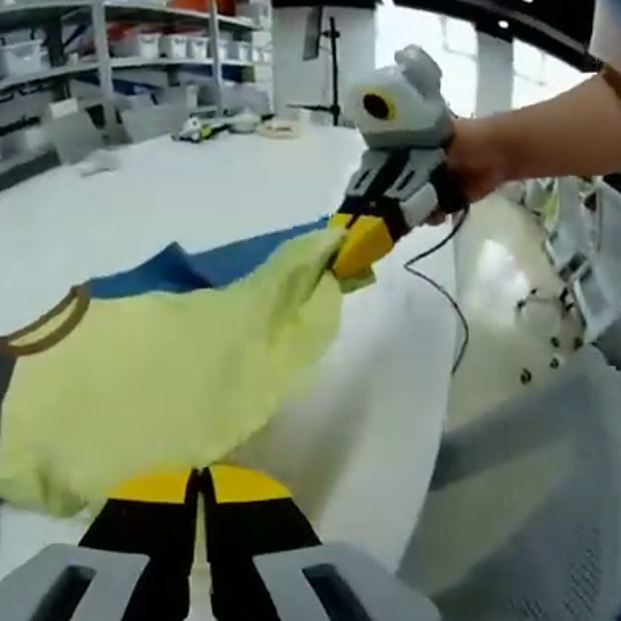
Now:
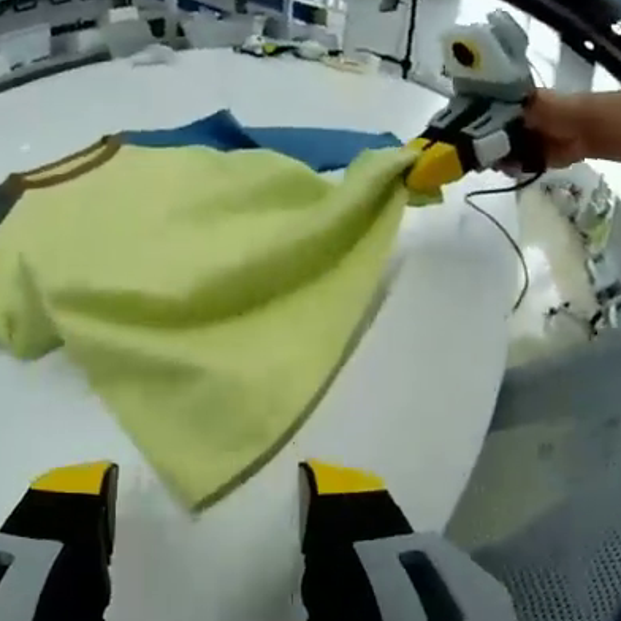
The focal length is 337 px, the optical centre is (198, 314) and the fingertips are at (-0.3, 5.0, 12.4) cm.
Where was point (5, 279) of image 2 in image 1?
[27, 448]
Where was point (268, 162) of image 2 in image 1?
[218, 299]
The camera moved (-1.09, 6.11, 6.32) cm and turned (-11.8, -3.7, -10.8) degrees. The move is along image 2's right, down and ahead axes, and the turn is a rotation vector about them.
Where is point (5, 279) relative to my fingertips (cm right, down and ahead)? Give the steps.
Same point in image 1: (27, 448)
Lens distortion: too large to triangulate
Estimated depth ~ 17.6 cm
Right of the camera ~ -11.5 cm
Down from the camera ~ -2.1 cm
Offset = (right, down, depth) - fingertips = (-11.5, -2.1, 17.6) - (-0.3, 5.0, 12.4) = (-11.2, -7.1, 5.2) cm
Between the fingers? no
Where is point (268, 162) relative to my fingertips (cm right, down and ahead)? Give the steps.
Same point in image 1: (218, 299)
Lens distortion: too large to triangulate
Estimated depth ~ 25.8 cm
Right of the camera ~ 5.9 cm
Down from the camera ~ -12.8 cm
Offset = (right, down, depth) - fingertips = (5.9, -12.8, 25.8) - (-0.3, 5.0, 12.4) = (6.2, -17.8, 13.4) cm
Between the fingers? no
